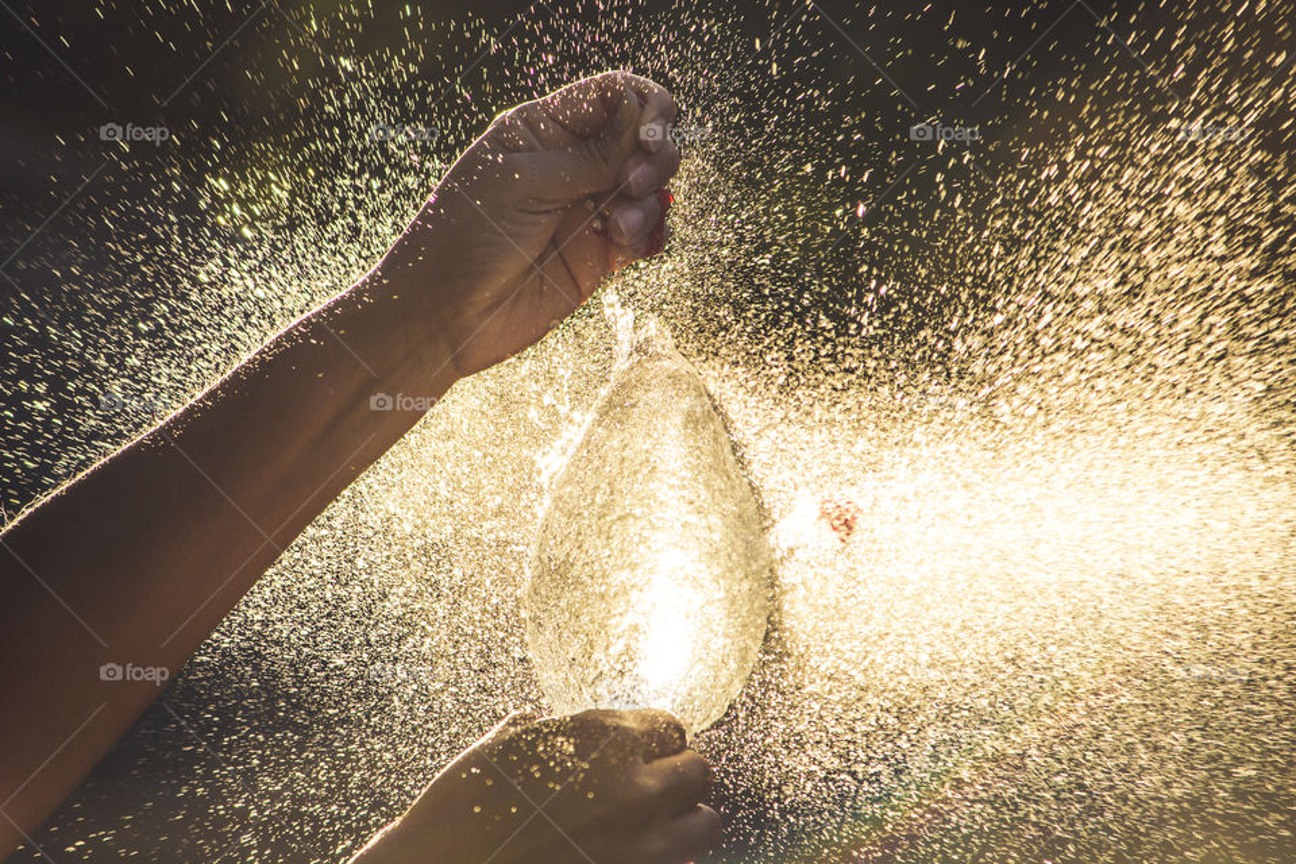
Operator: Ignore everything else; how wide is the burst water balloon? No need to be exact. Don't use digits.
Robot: one hundred one millimetres
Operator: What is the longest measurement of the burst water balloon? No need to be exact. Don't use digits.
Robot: one hundred sixty-five millimetres
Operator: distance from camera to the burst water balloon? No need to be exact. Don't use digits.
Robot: three hundred thirty-six millimetres
